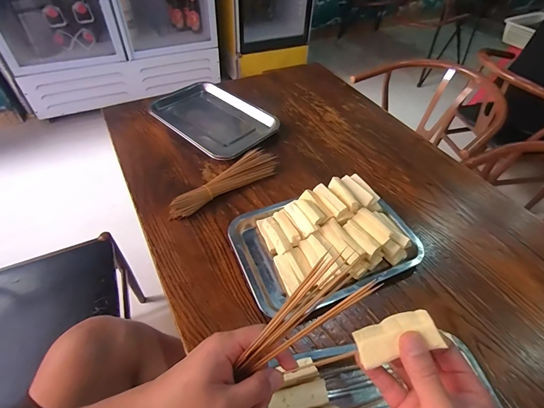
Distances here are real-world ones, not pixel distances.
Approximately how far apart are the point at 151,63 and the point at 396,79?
1833 millimetres

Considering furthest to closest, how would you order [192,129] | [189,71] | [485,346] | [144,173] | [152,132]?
[189,71]
[192,129]
[152,132]
[144,173]
[485,346]

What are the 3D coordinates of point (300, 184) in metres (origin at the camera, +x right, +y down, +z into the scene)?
(0.060, -0.042, 0.644)

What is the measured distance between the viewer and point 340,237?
0.506 m

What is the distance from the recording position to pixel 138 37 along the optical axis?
244.2cm

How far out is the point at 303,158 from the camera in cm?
71.0

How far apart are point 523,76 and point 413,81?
120.0 centimetres

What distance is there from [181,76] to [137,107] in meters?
1.357

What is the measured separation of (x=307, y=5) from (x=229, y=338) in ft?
7.602

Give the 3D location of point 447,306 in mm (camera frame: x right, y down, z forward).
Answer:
(280, 164, 485)

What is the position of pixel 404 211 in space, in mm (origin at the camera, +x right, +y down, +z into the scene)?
(267, 15, 610)

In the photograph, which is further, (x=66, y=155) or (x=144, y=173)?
(x=66, y=155)

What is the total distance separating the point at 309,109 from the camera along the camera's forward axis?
83.9cm

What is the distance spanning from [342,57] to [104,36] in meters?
1.775

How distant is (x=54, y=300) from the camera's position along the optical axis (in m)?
0.780

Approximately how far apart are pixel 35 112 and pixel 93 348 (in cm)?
173.8

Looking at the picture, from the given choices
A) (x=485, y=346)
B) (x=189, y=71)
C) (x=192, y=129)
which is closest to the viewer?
(x=485, y=346)

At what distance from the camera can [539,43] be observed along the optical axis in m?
1.193

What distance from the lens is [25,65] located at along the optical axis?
147.6cm

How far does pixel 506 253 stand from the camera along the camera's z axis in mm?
565

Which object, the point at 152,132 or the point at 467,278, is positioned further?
the point at 152,132

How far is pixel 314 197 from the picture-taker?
1.801 ft

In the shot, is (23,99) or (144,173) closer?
(144,173)
